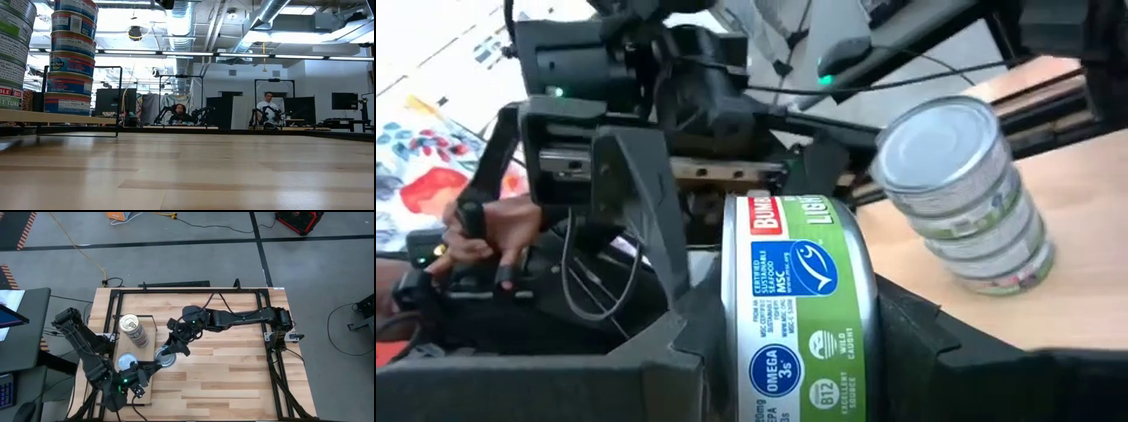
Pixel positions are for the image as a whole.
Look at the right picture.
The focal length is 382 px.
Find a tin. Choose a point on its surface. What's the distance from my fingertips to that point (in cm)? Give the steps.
Where the fingertips would meet: pixel (794, 280), depth ≈ 10.9 cm
Tin: pixel (795, 317), depth ≈ 8.0 cm
Forward = object depth - fingertip depth = 8.0 - 10.9 = -2.9 cm
Right of the fingertips ≈ -0.2 cm
Down from the fingertips ≈ 0.3 cm
Total distance = √(forward² + right² + down²) = √((-2.9)² + (-0.2)² + 0.3²) = 2.9 cm
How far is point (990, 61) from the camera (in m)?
0.574
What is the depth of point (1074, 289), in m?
0.286
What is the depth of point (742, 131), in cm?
19.9
